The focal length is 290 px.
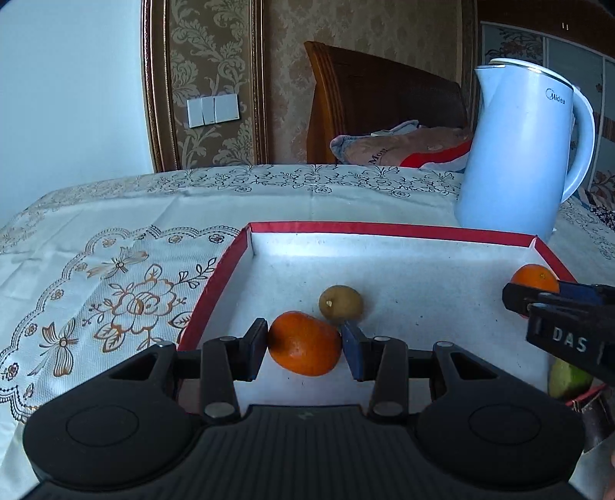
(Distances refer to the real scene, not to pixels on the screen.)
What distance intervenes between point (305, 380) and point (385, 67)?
1544mm

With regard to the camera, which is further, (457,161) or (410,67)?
(410,67)

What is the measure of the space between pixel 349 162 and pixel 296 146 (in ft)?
0.861

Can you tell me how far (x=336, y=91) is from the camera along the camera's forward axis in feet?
3.342

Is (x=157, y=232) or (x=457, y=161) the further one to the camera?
(x=457, y=161)

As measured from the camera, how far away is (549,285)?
0.145 m

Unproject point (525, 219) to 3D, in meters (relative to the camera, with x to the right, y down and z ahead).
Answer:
(0.268, -0.044, 0.271)

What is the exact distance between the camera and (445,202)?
399mm

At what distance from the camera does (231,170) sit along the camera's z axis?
1.699 ft

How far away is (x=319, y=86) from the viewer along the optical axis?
99.4cm

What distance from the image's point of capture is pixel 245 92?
845mm

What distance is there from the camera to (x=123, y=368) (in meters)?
0.071

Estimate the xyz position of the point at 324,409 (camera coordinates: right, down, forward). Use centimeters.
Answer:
(0.5, 3.6, 6.1)

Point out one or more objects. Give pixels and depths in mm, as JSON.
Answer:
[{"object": "orange", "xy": [304, 343], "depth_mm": 139}, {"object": "red-rimmed tray", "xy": [384, 229], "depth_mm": 262}, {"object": "kiwi", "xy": [340, 302], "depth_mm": 196}]

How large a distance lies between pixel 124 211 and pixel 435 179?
0.543 metres

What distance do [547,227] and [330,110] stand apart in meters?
0.934

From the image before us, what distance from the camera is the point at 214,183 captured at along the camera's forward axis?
1.523 ft

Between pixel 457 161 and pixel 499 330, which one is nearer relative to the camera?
pixel 499 330
